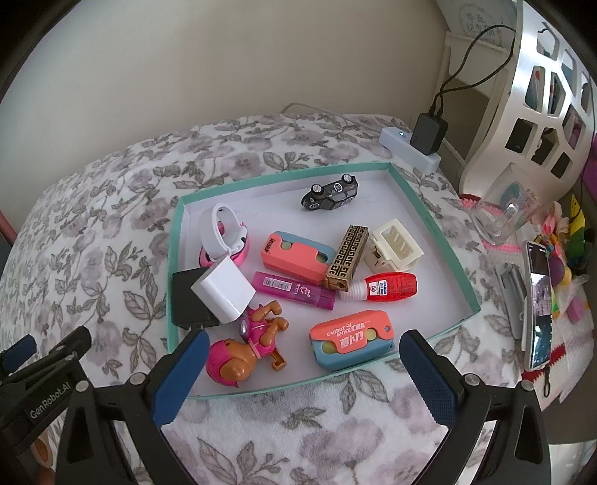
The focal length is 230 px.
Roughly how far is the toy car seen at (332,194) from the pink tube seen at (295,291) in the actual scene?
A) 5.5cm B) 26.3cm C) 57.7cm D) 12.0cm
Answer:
D
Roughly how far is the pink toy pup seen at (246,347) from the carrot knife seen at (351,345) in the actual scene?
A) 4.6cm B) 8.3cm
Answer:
B
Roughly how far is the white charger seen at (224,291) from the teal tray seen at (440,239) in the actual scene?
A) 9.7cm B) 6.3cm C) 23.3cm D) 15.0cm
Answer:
C
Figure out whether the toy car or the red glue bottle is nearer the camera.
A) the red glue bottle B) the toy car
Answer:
A
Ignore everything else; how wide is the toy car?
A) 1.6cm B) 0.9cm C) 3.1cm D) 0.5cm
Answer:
C
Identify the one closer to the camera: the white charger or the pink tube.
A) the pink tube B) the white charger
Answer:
B
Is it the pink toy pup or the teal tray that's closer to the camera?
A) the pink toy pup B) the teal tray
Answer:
A
